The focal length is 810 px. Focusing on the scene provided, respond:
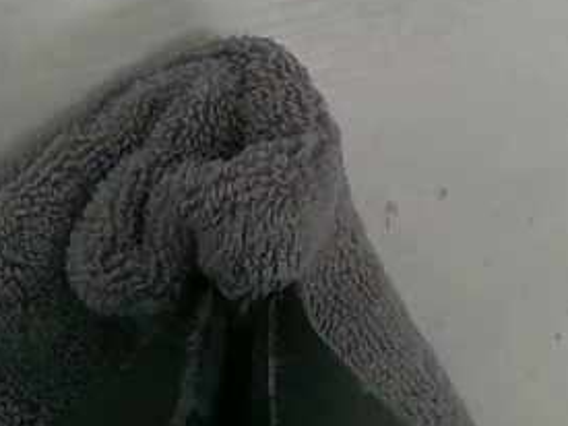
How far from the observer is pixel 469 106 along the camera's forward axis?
0.19 metres

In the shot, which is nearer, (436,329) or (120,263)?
(120,263)

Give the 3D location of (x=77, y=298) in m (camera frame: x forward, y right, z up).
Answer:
(0.147, -0.037, -0.015)

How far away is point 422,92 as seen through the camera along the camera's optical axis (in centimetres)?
18.4

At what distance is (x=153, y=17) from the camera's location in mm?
153

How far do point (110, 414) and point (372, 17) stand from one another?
11.5cm

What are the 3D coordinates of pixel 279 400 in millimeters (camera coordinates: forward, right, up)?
(87, 0, -19)

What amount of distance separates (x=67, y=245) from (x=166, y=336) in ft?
0.15

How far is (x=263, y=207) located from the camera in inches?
4.99

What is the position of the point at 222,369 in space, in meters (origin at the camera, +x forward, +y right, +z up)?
(0.101, -0.008, -0.019)

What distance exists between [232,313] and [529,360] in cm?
13.9

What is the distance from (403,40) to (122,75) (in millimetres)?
63

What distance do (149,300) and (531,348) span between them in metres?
0.14

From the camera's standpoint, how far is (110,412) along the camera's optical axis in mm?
84

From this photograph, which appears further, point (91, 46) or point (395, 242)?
point (395, 242)

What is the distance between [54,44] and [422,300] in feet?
0.37

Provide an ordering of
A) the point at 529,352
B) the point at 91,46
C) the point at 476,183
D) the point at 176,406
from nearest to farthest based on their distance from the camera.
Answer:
the point at 176,406
the point at 91,46
the point at 476,183
the point at 529,352

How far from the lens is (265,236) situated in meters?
0.13

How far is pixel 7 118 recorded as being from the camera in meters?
0.15

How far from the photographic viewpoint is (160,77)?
0.488 ft

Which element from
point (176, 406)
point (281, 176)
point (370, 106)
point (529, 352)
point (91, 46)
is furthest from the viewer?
point (529, 352)

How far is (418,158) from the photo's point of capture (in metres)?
0.19

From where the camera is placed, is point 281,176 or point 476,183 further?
point 476,183
